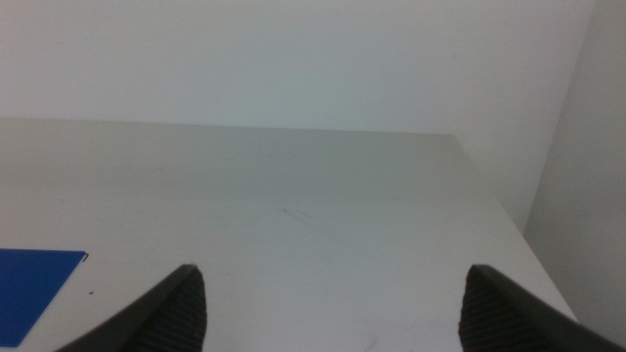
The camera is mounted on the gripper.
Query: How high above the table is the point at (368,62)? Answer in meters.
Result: 0.104
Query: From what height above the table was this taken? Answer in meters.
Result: 0.232
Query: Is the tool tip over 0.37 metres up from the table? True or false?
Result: false
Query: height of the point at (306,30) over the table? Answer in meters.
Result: 0.143
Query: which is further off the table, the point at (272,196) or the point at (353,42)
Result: point at (353,42)
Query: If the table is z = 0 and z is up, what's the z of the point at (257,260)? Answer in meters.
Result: 0.000
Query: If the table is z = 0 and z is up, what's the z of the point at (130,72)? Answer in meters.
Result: 0.080
